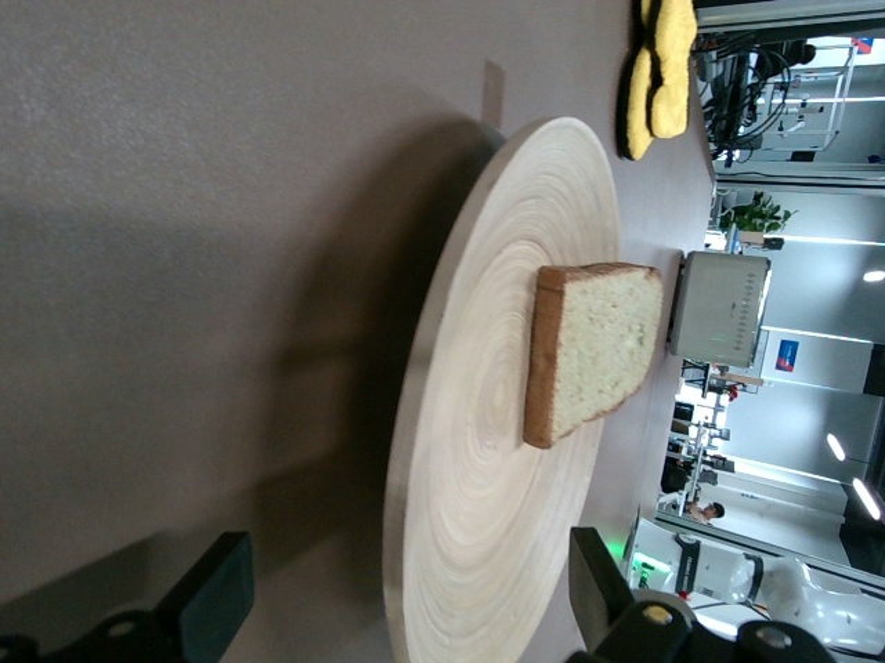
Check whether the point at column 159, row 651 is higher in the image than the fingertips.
No.

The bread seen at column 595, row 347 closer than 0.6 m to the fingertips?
Yes.

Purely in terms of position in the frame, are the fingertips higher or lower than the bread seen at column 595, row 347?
Lower.

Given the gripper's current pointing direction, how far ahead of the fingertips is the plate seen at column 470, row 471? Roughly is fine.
0.12 m.

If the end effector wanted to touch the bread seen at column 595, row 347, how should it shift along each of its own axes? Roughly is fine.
Right 0.11 m / up 0.04 m / forward 0.20 m.

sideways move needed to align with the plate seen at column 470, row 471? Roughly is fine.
Right 0.02 m.

